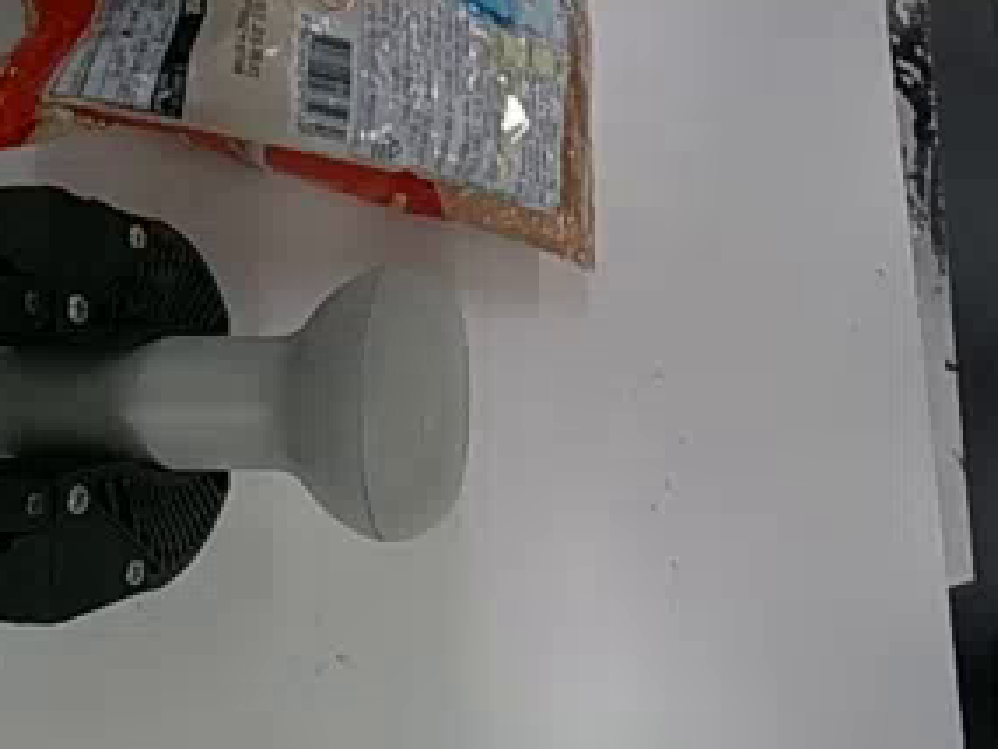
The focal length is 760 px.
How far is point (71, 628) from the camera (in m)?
0.235
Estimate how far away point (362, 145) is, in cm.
24.3
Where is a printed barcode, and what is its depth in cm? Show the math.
Position in the image: (323, 120)
Opposite edges: (324, 137), (329, 36)
Span in the image = sqrt((329 - 324)^2 + (137 - 36)^2) = 101 px
Actual span: about 3.1 cm
Depth = focal length * actual span / span in the image = 760 * 3.1 / 101 = 23.3 cm
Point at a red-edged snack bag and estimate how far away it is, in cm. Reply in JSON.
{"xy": [365, 85], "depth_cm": 24.3}
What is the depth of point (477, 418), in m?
0.311
